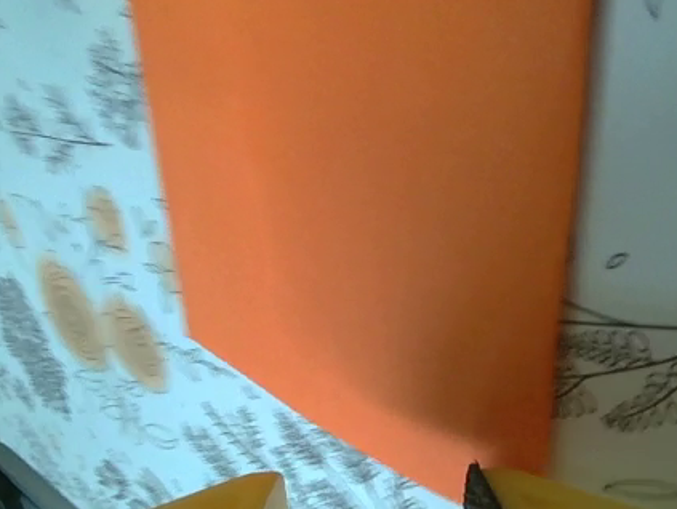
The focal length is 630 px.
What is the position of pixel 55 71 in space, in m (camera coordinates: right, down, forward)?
(-0.070, -0.045, 0.158)

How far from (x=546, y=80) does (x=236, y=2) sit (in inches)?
2.18

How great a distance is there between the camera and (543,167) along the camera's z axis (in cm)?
7.6

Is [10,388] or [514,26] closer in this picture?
[514,26]

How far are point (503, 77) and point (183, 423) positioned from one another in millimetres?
140

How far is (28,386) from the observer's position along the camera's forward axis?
0.278 metres

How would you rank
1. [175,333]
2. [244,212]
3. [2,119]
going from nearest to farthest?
[244,212]
[175,333]
[2,119]

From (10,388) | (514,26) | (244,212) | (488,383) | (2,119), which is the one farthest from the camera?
(10,388)

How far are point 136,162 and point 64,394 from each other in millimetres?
139

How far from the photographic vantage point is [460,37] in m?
0.077

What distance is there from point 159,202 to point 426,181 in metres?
0.078

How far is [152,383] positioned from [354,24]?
0.429ft

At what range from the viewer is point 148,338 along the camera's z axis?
0.573ft

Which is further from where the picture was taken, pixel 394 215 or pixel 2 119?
pixel 2 119

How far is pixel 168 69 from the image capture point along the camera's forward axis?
12.3cm

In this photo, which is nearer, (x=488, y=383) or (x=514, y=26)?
(x=514, y=26)

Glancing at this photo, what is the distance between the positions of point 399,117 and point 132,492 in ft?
0.647

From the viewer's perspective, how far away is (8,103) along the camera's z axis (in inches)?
7.24

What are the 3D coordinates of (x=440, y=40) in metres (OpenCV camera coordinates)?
(0.013, -0.027, 0.079)

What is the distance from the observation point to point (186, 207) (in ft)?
0.446

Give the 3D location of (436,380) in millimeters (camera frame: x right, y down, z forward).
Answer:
(16, 20, 100)

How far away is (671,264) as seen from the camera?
7.0 centimetres

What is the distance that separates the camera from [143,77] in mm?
131
